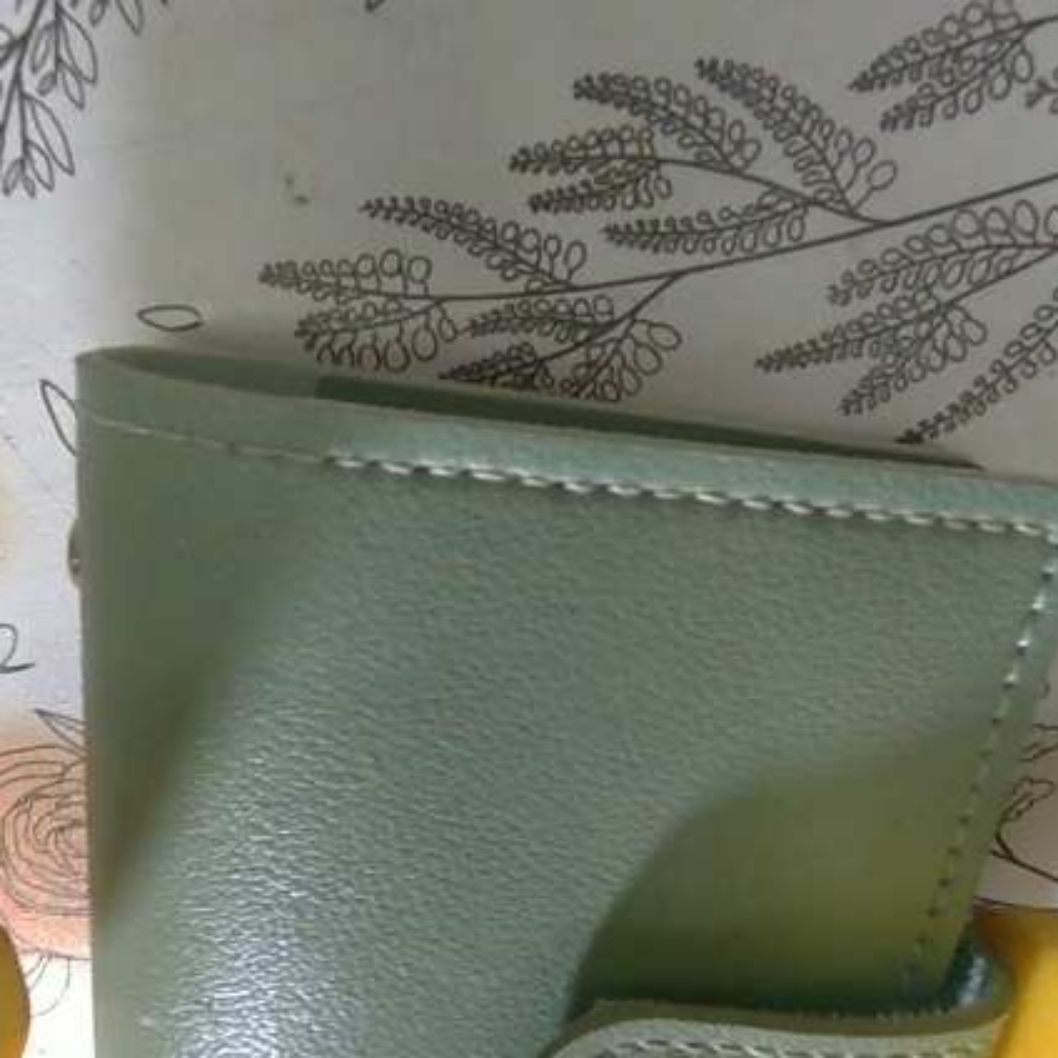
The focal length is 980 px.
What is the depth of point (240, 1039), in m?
0.078
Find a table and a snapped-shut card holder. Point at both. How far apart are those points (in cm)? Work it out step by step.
Table: at (724, 126), depth: about 7.6 cm
Snapped-shut card holder: at (550, 749), depth: about 7.0 cm
Gap across the image: about 5.0 cm
Depth gap = 7.6 - 7.0 = 0.6 cm
Total distance = sqrt(gap across the image^2 + depth gap^2) = sqrt(5.0^2 + 0.6^2) = 5.0 cm
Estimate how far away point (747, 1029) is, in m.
0.072
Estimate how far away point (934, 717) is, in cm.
7.1
